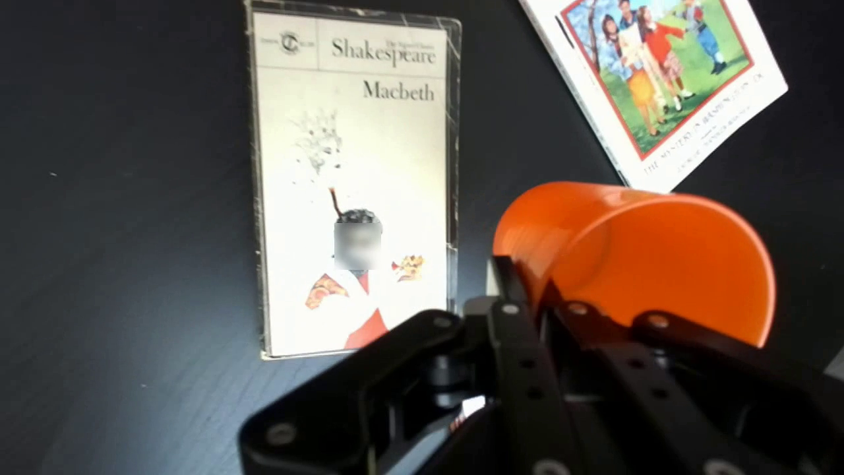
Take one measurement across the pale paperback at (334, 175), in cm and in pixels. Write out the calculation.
Real size ~ 10.7 cm
Endpoints: (254, 179), (457, 169)
Size in the image = sqrt((457 - 254)**2 + (179 - 169)**2) = 203 px
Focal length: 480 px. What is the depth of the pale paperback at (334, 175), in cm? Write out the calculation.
Distance = focal length * real size / size in the image = 480 * 10.7 / 203 = 25.3 cm
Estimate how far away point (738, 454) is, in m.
0.071
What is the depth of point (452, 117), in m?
0.263
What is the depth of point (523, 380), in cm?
9.2
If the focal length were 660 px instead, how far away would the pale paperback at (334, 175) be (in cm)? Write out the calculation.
Distance = focal length * real size / size in the image = 660 * 10.7 / 203 = 34.8 cm
